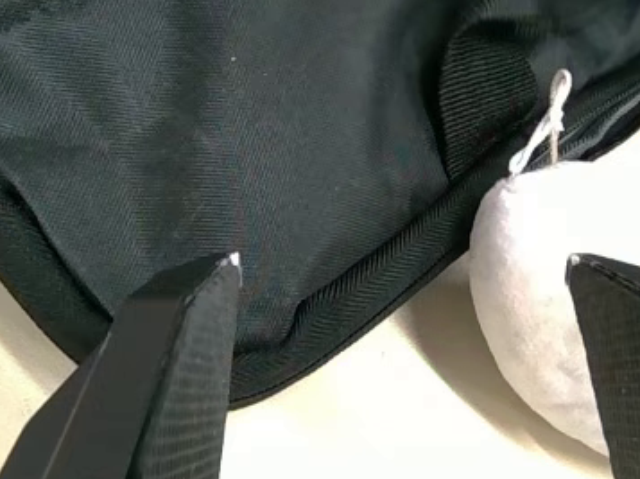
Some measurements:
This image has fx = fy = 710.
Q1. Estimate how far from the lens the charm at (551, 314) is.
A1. 16 cm.

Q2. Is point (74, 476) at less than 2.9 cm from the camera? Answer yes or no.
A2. No.

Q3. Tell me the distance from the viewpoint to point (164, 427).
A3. 7 cm.

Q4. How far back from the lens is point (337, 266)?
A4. 17 cm.

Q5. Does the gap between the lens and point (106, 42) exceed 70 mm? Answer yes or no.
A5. Yes.

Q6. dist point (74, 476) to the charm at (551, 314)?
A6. 12 cm.

